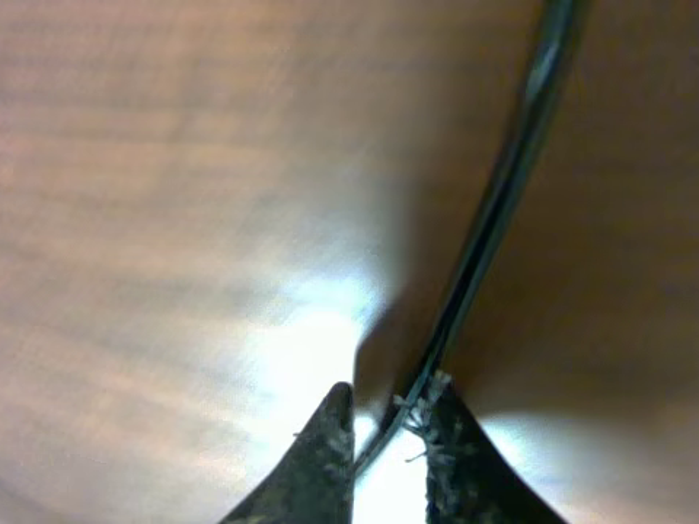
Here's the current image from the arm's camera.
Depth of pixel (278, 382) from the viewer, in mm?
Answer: I'd say 106 millimeters.
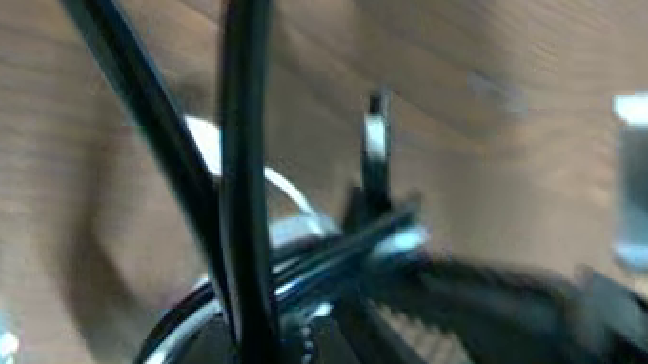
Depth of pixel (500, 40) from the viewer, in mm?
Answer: I'd say 378 millimeters.
